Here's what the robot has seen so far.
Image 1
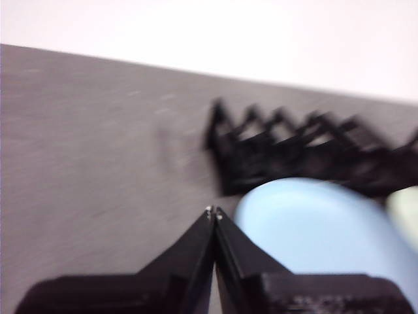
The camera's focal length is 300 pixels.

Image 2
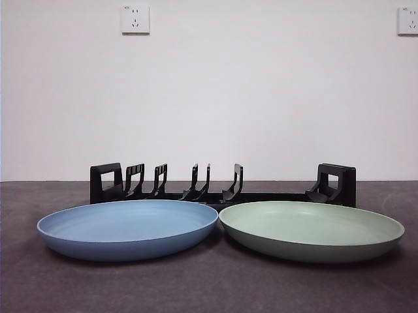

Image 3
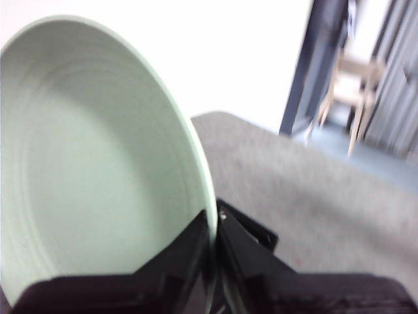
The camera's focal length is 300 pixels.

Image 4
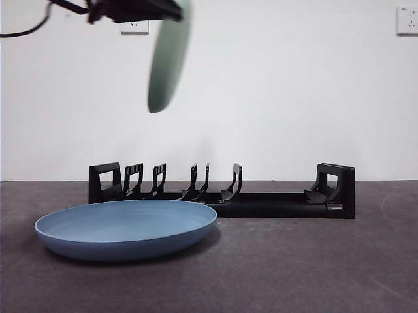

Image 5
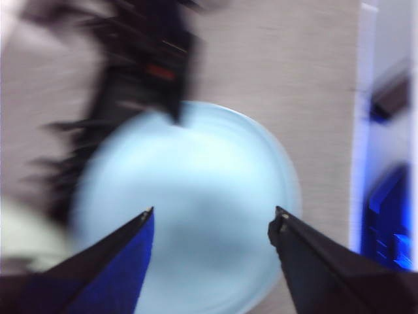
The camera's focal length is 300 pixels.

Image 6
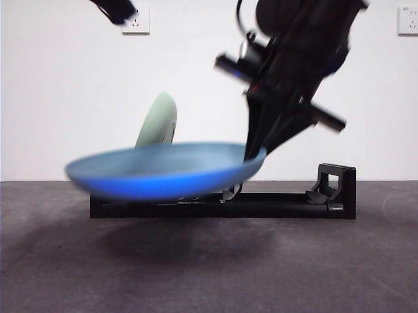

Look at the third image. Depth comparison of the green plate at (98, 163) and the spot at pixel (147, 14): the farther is the spot at pixel (147, 14).
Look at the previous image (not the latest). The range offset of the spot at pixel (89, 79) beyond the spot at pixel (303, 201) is 214 millimetres.
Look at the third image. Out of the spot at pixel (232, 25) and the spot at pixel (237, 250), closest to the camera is the spot at pixel (237, 250).
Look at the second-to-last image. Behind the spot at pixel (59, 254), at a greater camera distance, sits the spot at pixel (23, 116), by 219 millimetres.
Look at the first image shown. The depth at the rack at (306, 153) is 434 millimetres.
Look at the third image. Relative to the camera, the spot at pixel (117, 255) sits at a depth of 175 millimetres.
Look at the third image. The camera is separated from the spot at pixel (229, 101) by 1150 millimetres.
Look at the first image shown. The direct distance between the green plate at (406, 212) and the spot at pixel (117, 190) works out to 368 millimetres.
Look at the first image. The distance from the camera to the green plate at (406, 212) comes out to 394 millimetres.
